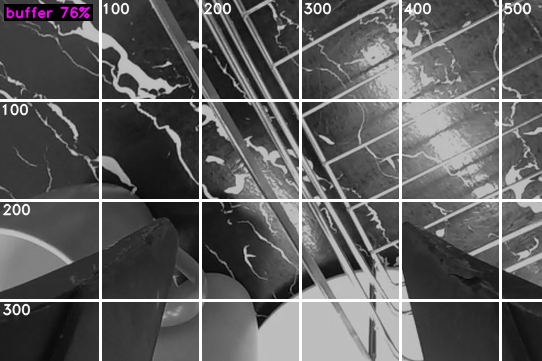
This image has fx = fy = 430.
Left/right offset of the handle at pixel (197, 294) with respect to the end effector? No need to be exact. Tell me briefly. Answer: Just about 44 mm left.
